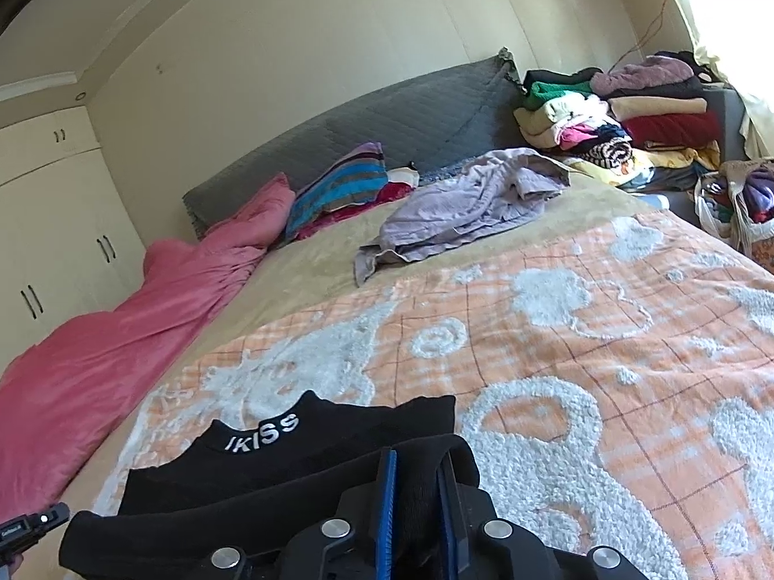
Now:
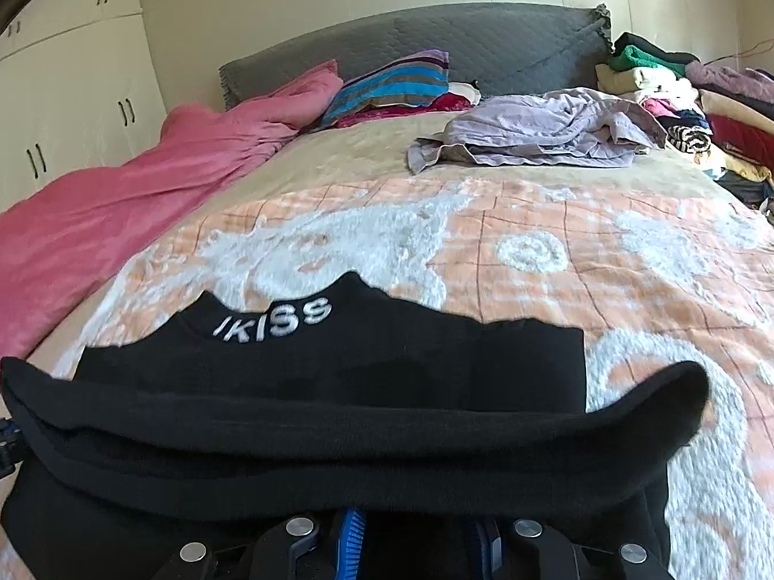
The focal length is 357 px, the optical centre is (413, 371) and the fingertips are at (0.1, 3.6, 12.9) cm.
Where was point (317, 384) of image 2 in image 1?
[290, 471]
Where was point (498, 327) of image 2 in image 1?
[399, 409]
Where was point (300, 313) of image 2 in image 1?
[279, 426]
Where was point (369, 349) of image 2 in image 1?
[321, 442]
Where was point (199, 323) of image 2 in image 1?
[214, 444]
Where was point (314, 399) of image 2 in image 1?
[290, 479]
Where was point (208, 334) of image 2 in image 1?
[221, 450]
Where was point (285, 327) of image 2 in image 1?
[271, 438]
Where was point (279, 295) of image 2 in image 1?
[266, 415]
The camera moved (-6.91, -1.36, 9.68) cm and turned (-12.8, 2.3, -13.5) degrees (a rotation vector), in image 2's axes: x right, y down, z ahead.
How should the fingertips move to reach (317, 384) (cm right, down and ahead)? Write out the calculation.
Same point in image 1: (290, 471)
Lens distortion: too large to triangulate
Depth ≈ 18.1 cm
Right of the camera = (x - centre x) * depth / focal length = (317 - 413) * 18.1 / 357 = -4.9 cm
Down from the camera = (y - centre y) * depth / focal length = (384 - 371) * 18.1 / 357 = 0.7 cm
Offset = (right, down, depth) - fingertips = (-4.9, 0.7, 18.1) - (0.1, 3.6, 12.9) = (-5.0, -2.9, 5.2) cm
Between the fingers? no
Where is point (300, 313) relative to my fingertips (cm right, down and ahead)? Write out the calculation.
Same point in image 1: (279, 426)
Lens distortion: too large to triangulate
Depth ≈ 22.5 cm
Right of the camera ≈ -7.4 cm
Down from the camera ≈ -3.8 cm
Offset = (right, down, depth) - fingertips = (-7.4, -3.8, 22.5) - (0.1, 3.6, 12.9) = (-7.5, -7.4, 9.6) cm
Between the fingers? no
